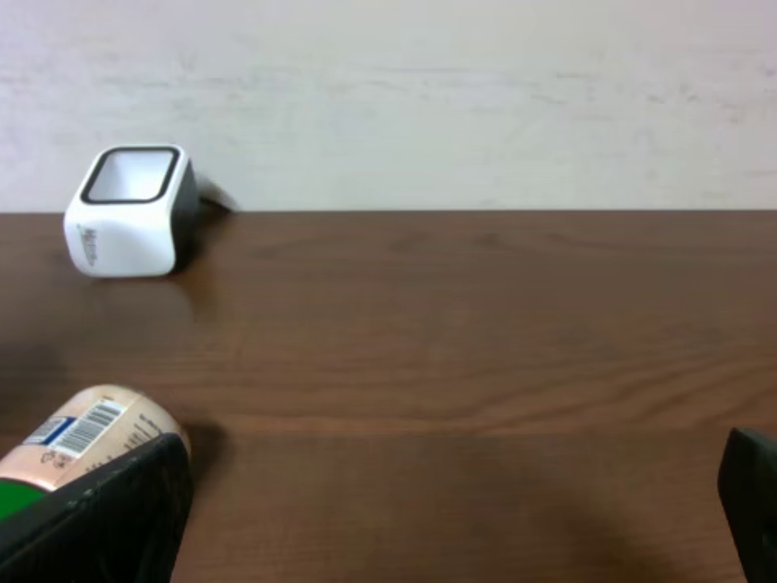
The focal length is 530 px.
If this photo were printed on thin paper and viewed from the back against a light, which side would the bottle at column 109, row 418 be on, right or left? Right
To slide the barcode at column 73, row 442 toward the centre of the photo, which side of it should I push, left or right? Left
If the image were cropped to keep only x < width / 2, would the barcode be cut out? No
